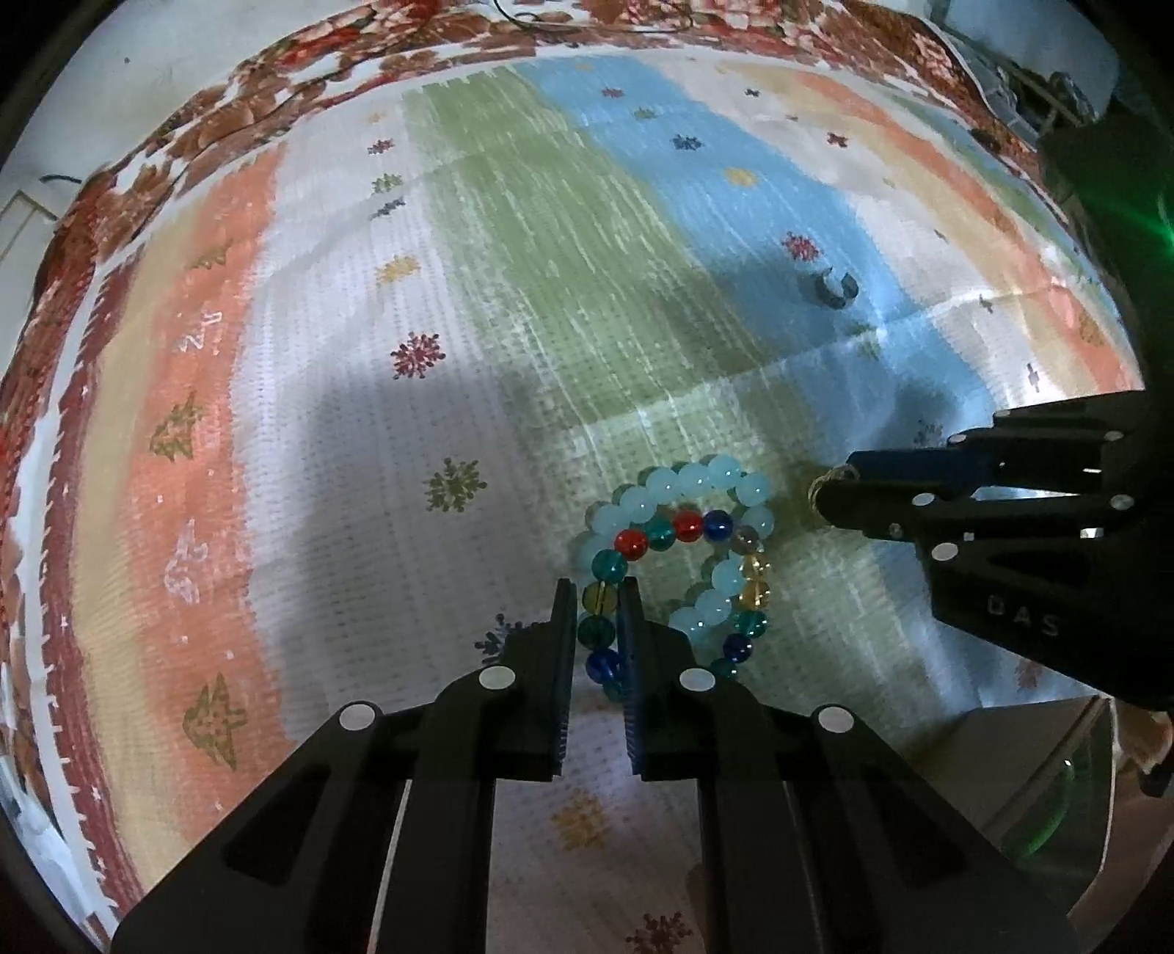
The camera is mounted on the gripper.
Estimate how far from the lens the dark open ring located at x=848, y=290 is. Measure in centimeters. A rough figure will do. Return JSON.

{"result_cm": 18}

